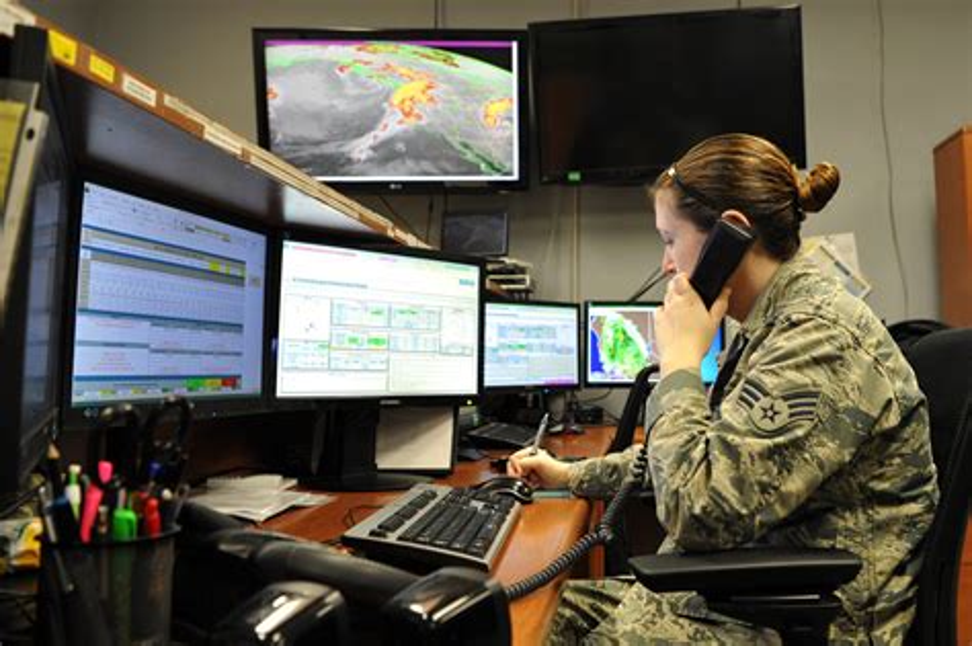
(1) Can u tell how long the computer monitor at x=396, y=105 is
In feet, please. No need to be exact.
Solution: roughly 3 ft
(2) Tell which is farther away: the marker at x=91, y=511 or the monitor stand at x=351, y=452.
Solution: the monitor stand
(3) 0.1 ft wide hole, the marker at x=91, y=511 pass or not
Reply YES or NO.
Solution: YES
